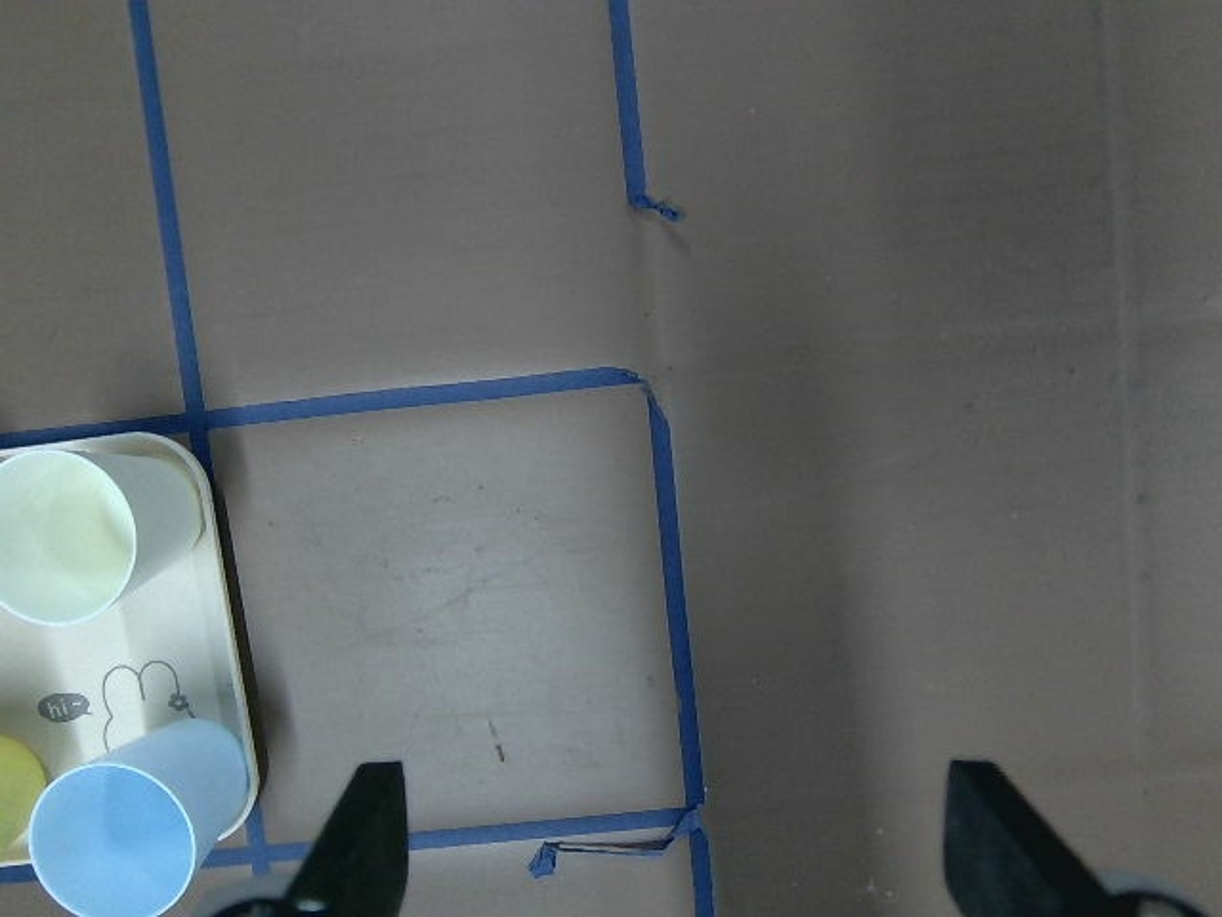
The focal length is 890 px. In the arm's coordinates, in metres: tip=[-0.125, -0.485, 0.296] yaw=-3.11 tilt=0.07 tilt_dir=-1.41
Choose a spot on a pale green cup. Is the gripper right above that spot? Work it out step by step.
Pale green cup: at (65, 537)
Going straight down, the gripper lands at: (650, 545)
Error right in the picture ≈ -0.309 m
Error up in the picture ≈ 0.011 m
Picture right, in the arm's axes = (cos(yaw), sin(yaw)) = (cos(-3.11), sin(-3.11)) = (-1.000, -0.032)
Picture up, in the arm's axes = (-sin(yaw), cos(yaw)) = (0.032, -1.000)
Move = error right · picture right + error up · picture up = -0.309 · (-1.000, -0.032) + 0.011 · (0.032, -1.000) = (0.309, -0.001) m
New position = tip + move = (-0.125, -0.485) + (0.309, -0.001) = (0.184, -0.486) m
Length of the move = √(0.309² + (-0.001)²) = 0.309 m
Lined up (within 0.02 m)? 0.309 ≥ 0.02, so no
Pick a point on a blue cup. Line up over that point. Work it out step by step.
Blue cup: at (126, 843)
Going straight down, the gripper lands at: (650, 545)
Error right in the picture ≈ -0.270 m
Error up in the picture ≈ -0.143 m
Picture right, in the arm's axes = (cos(yaw), sin(yaw)) = (cos(-3.11), sin(-3.11)) = (-1.000, -0.032)
Picture up, in the arm's axes = (-sin(yaw), cos(yaw)) = (0.032, -1.000)
Move = error right · picture right + error up · picture up = -0.270 · (-1.000, -0.032) + (-0.143) · (0.032, -1.000) = (0.265, 0.152) m
New position = tip + move = (-0.125, -0.485) + (0.265, 0.152) = (0.140, -0.333) m
Length of the move = √(0.265² + 0.152²) = 0.305 m
Lined up before the move (within 0.02 m)? 0.305 ≥ 0.02, so no
